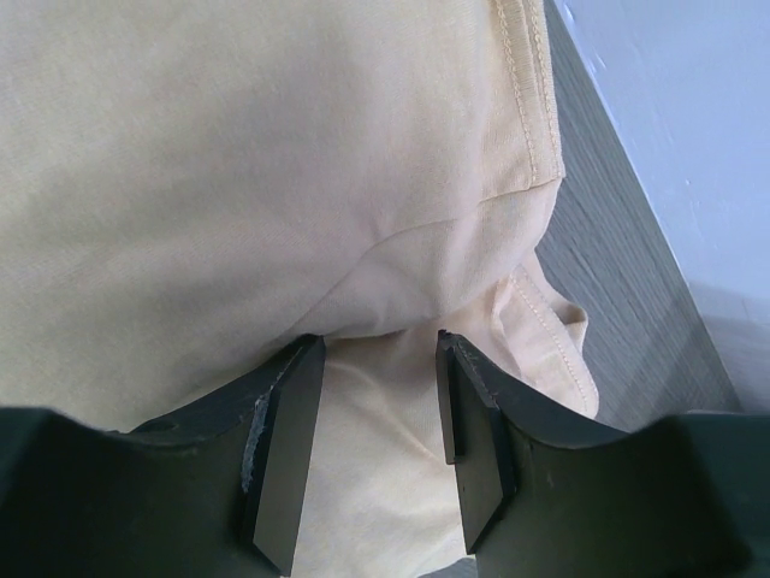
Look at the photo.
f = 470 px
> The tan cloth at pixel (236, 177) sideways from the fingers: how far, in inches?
left by 1.5 in
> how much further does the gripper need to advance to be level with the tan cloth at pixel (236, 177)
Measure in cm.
approx. 2.1 cm
